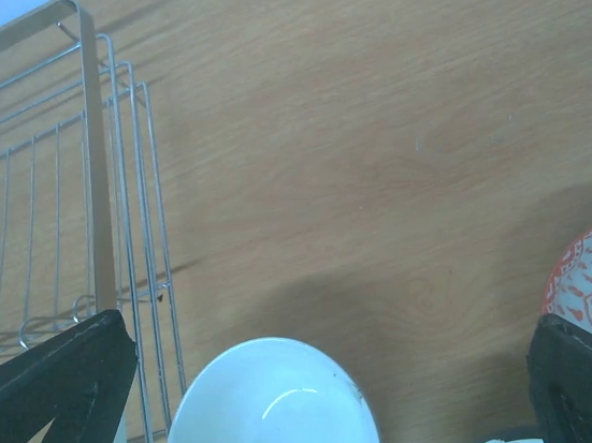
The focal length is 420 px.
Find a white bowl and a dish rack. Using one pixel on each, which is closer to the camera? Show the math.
White bowl: at (272, 392), depth ≈ 26.8 cm
Dish rack: at (78, 241), depth ≈ 37.2 cm
Comparison: 26.8 < 37.2
Closer to the camera: white bowl
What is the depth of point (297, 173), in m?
0.331
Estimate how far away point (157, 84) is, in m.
0.411
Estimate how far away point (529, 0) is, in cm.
32.3
